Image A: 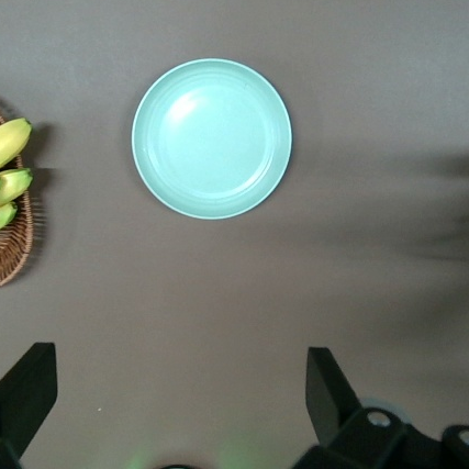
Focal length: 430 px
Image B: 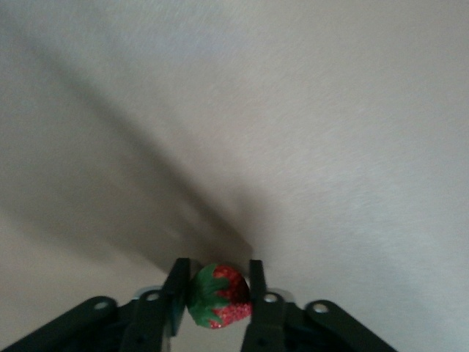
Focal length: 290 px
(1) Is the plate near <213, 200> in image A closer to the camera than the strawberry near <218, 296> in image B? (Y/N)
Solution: N.
